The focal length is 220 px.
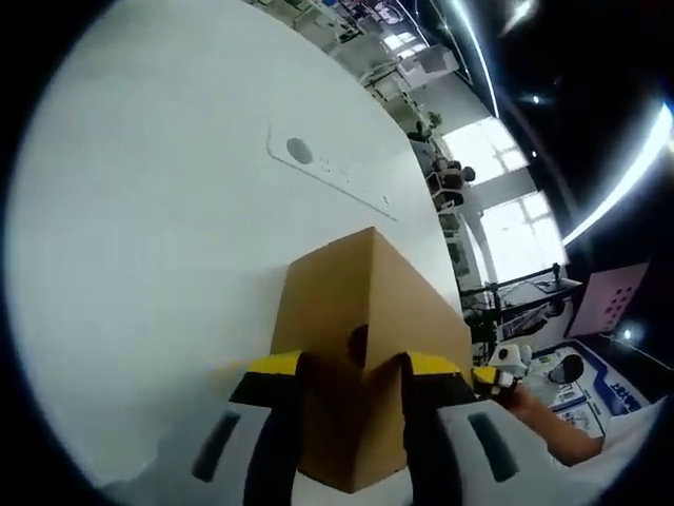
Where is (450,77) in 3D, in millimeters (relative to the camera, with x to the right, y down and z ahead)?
(2990, -5341, 4491)

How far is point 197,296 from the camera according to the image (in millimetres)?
123

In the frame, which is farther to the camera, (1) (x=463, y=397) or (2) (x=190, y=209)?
(2) (x=190, y=209)

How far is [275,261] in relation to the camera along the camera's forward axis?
186mm

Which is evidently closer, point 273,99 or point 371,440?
point 371,440

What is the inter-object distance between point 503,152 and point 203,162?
596.8 centimetres

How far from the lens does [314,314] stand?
0.13 meters

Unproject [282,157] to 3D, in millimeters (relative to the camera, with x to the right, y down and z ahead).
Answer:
(-77, -114, 230)

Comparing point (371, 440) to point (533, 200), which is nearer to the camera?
point (371, 440)

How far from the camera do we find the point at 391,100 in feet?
11.48

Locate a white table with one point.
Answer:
(158,211)

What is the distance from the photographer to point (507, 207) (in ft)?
13.20

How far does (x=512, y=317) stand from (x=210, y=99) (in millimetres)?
1016

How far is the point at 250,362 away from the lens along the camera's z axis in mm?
137

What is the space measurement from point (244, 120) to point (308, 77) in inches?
10.66

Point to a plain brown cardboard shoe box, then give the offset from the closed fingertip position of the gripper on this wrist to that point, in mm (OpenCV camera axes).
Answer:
(348, 285), offset (2, -35, -3)

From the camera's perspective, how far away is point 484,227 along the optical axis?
4293mm

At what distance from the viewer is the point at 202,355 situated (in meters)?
0.11

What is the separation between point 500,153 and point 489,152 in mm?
309
